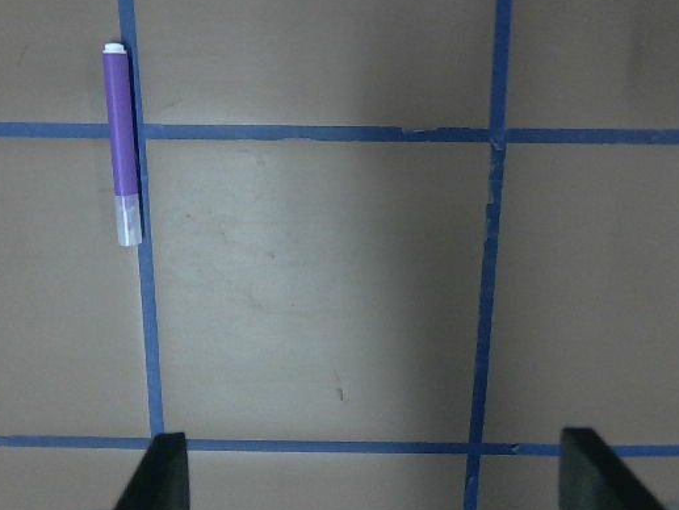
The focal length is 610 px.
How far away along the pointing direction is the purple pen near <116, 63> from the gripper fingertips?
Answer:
The purple pen near <116, 63>: 24.3 cm.
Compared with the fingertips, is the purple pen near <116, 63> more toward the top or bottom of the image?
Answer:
The purple pen near <116, 63> is closer to the top edge than the fingertips.
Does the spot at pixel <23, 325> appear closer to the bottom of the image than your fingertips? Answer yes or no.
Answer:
No.
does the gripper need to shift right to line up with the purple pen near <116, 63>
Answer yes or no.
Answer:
no
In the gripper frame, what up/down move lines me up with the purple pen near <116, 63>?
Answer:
You'd move 13.3 cm up.
